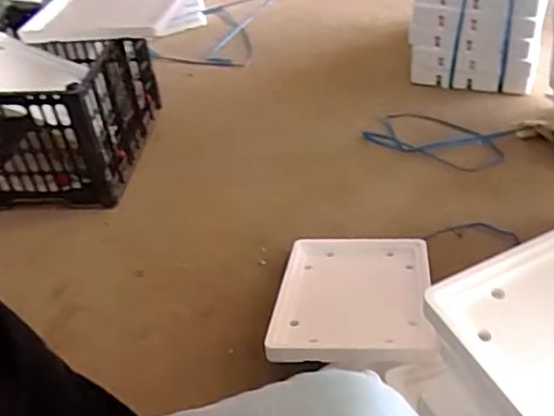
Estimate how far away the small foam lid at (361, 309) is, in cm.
106.6
